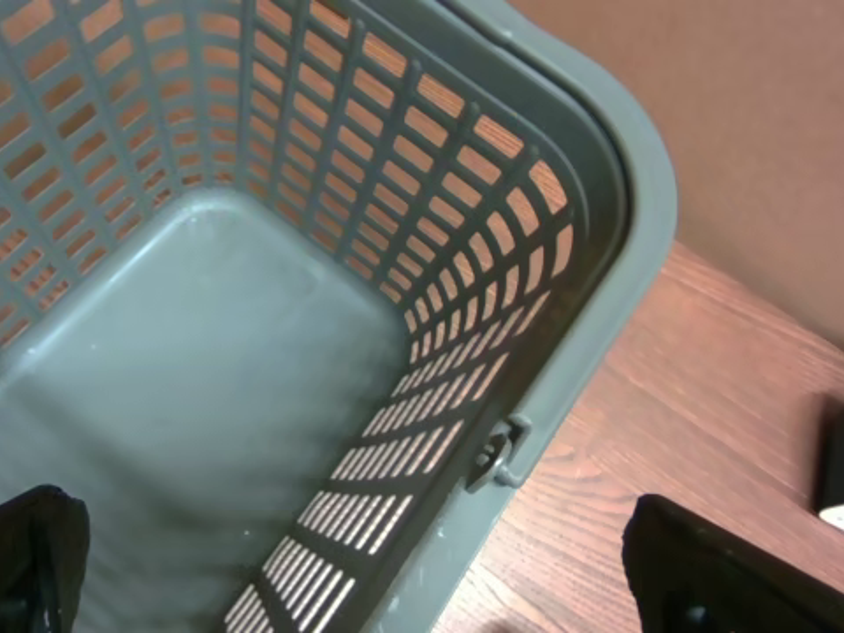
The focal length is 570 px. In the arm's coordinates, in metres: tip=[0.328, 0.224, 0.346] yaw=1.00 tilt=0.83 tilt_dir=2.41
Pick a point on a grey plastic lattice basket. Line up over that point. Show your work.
Grey plastic lattice basket: pixel (268, 227)
Going straight down, the gripper lands at: (264, 529)
Error right in the picture ~ -0.012 m
Error up in the picture ~ 0.237 m
Picture right, in the arm's axes = (cos(yaw), sin(yaw)) = (cos(1.00), sin(1.00)) = (0.540, 0.841)
Picture up, in the arm's axes = (-sin(yaw), cos(yaw)) = (-0.841, 0.540)
Move = error right * picture right + error up * picture up = -0.012 * (0.540, 0.841) + 0.237 * (-0.841, 0.540) = (-0.206, 0.118) m
New position = tip + move = (0.328, 0.224) + (-0.206, 0.118) = (0.122, 0.342) m
Distance to move = sqrt((-0.206)**2 + 0.118**2) = 0.237 m
Lined up before the move (within 0.02 m)? 0.237 >= 0.02, so no
